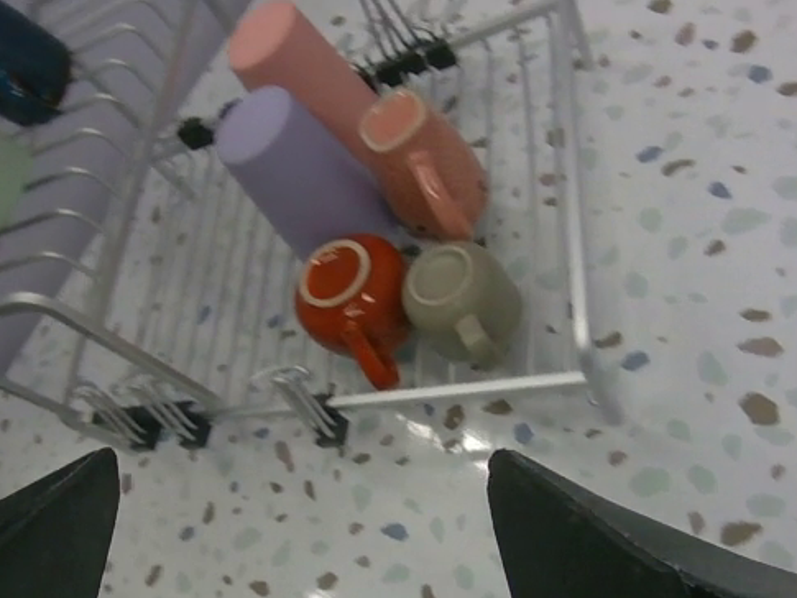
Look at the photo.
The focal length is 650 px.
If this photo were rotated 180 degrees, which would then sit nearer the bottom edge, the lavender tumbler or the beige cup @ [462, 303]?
the lavender tumbler
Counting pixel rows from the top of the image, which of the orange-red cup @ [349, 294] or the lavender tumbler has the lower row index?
the lavender tumbler
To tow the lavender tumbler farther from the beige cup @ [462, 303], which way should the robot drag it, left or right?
left
